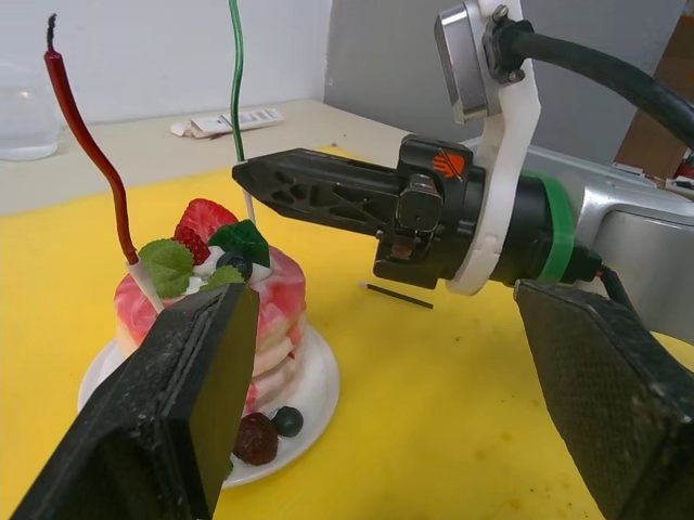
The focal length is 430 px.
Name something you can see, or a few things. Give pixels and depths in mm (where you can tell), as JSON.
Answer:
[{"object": "cake", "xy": [284, 298], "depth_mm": 189}, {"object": "red candle", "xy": [95, 155]}]

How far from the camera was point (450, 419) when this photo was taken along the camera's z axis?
22.8 centimetres

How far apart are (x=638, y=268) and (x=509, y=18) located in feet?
0.33

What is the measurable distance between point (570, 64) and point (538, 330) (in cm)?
7.2

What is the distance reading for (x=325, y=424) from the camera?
0.684 feet

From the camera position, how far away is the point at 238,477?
18.3 centimetres

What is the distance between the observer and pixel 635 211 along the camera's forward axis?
0.519 feet

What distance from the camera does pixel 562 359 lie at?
81 millimetres

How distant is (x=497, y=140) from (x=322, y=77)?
2.868 feet

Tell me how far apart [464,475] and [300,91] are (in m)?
0.87

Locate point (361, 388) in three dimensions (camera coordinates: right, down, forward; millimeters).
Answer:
(8, 68, 241)

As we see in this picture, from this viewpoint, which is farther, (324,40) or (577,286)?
(324,40)

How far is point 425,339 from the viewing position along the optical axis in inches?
10.94

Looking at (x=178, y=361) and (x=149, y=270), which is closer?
(x=178, y=361)

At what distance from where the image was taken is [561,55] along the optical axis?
0.11 m

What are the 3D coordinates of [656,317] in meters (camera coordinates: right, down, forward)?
(0.117, 0.019, 0.161)

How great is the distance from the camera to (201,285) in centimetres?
17.5
